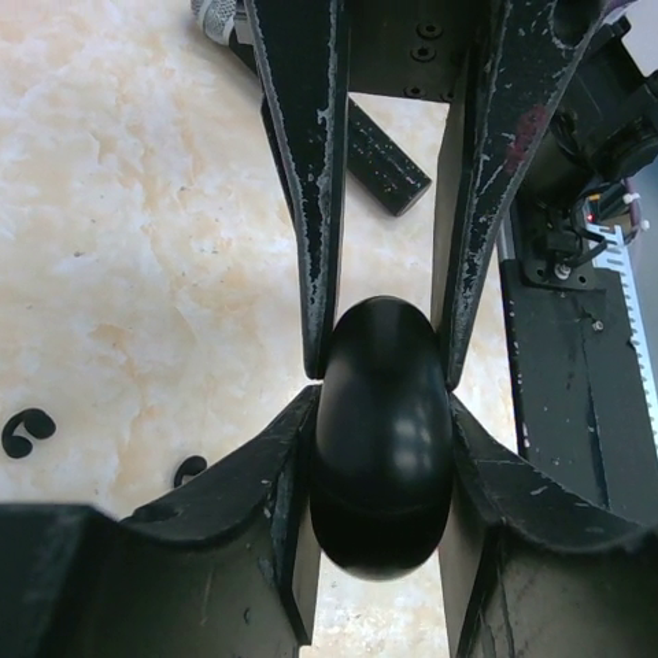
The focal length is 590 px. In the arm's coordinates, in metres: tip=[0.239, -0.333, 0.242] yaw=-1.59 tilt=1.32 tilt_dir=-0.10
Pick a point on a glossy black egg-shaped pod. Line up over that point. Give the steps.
Glossy black egg-shaped pod: pixel (379, 453)
Going straight down, the gripper lands at: (376, 405)
Error right in the picture ≈ -0.012 m
Error up in the picture ≈ -0.022 m
Picture right, in the arm's axes = (cos(yaw), sin(yaw)) = (cos(-1.59), sin(-1.59)) = (-0.019, -1.000)
Picture up, in the arm's axes = (-sin(yaw), cos(yaw)) = (1.000, -0.019)
Move = error right × picture right + error up × picture up = -0.012 × (-0.019, -1.000) + (-0.022) × (1.000, -0.019) = (-0.022, 0.012) m
New position = tip + move = (0.239, -0.333) + (-0.022, 0.012) = (0.217, -0.321) m
Length of the move = √((-0.022)² + 0.012²) = 0.025 m
Lined up to begin with (within 0.02 m)? 0.025 ≥ 0.02, so no
